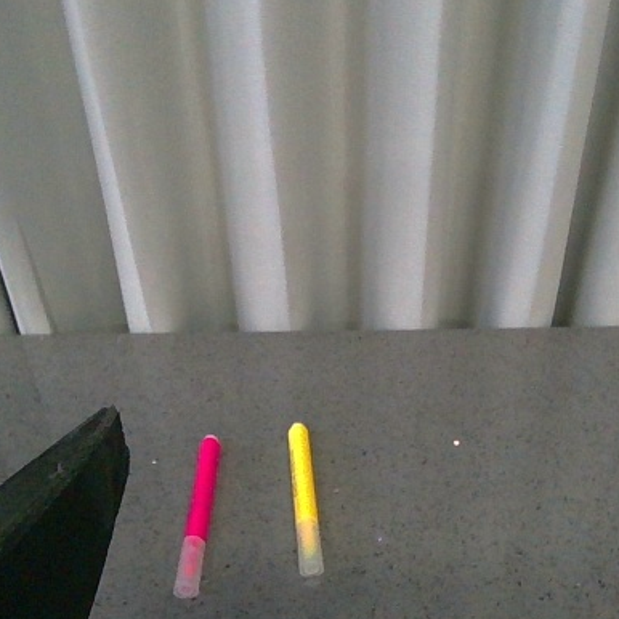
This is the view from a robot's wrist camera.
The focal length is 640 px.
If the yellow marker at [302, 478] were exchanged with the pink pen at [199, 520], would the yellow marker at [302, 478] have to travel leftward in the camera's view?
(a) no
(b) yes
Answer: b
Should I tell a person facing the camera to turn to their left from the yellow marker at [302, 478] to find the pink pen at [199, 520]?
(a) no
(b) yes
Answer: a
